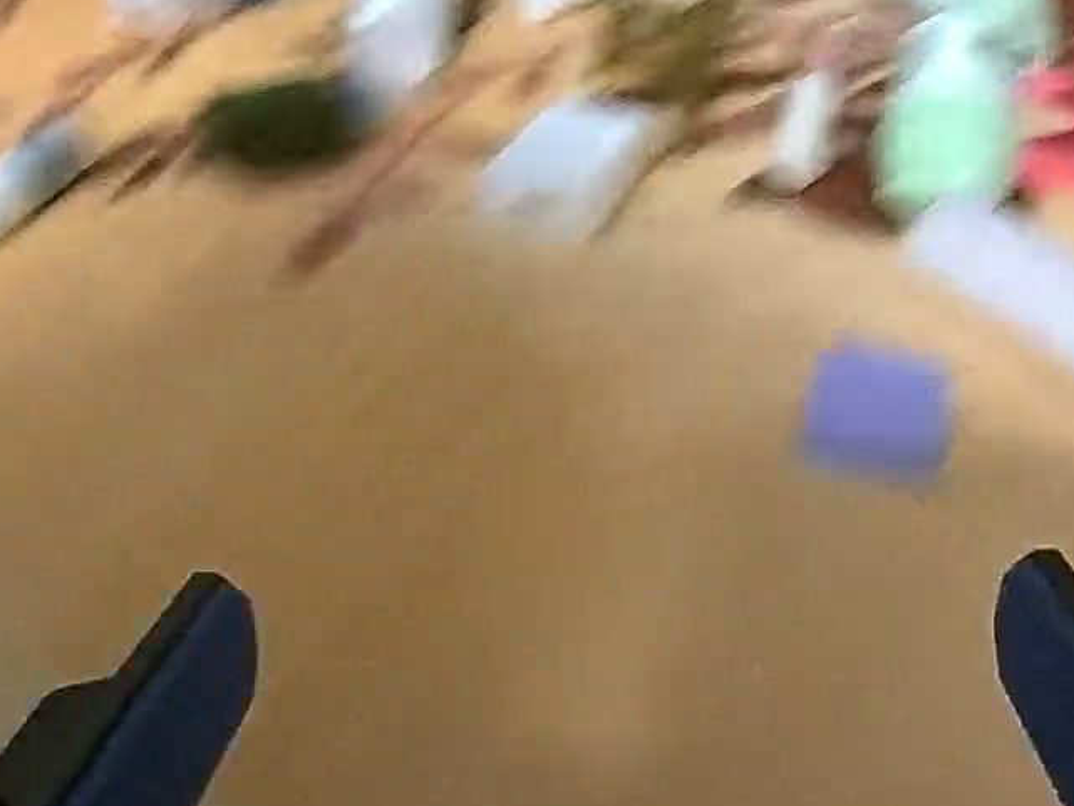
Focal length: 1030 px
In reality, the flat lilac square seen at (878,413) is 32 millimeters wide.
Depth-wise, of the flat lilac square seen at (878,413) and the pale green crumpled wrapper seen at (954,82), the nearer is the flat lilac square.
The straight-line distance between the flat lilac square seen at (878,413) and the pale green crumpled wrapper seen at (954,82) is 158 millimeters.
